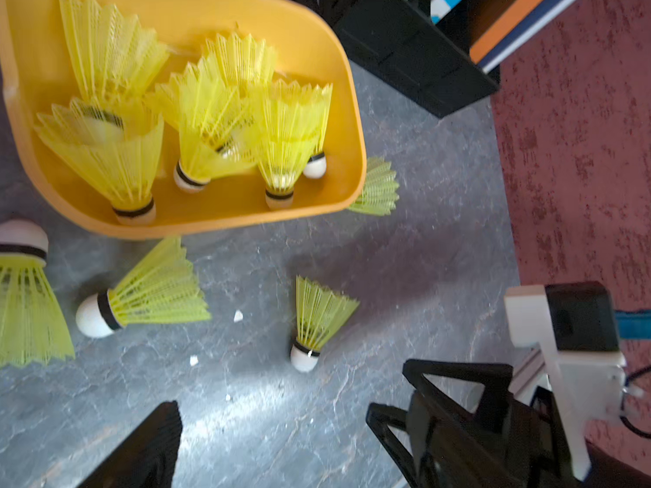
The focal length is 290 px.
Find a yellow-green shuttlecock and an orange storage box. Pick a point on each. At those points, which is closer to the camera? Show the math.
Yellow-green shuttlecock: at (326, 308), depth ≈ 26.1 cm
Orange storage box: at (190, 14), depth ≈ 22.0 cm
Depths: 22.0 < 26.1
Closer: orange storage box
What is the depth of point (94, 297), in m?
0.19
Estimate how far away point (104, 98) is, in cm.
18.8
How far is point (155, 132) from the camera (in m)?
0.17
